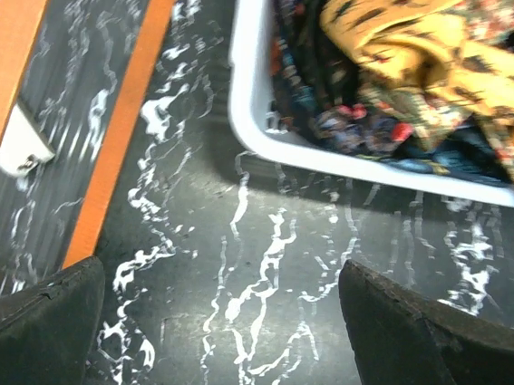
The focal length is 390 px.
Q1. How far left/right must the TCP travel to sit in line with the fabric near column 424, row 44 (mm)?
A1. Just about 129 mm to the right.

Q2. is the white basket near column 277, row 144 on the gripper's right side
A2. Yes.

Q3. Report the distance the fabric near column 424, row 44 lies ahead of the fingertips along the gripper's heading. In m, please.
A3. About 0.163 m.

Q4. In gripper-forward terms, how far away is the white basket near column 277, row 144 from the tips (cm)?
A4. Approx. 13.1 cm.

